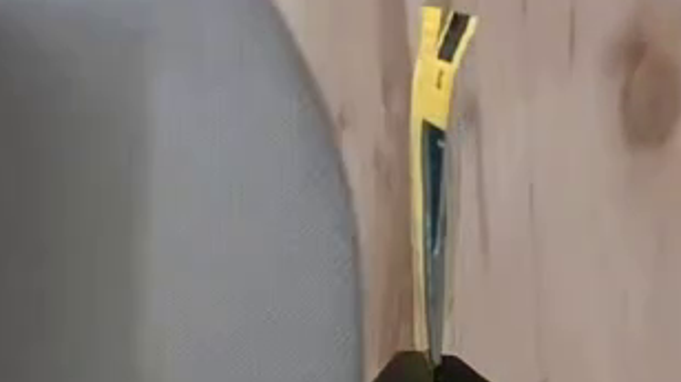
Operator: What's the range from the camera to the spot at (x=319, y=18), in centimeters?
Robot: 21.6
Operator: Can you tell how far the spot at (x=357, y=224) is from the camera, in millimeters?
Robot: 207
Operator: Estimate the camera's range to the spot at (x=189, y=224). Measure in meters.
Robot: 0.216
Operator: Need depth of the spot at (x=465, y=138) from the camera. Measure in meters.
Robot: 0.204
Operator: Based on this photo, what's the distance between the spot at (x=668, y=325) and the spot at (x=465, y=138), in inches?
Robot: 3.0
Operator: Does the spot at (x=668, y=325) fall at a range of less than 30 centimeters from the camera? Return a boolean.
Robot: true
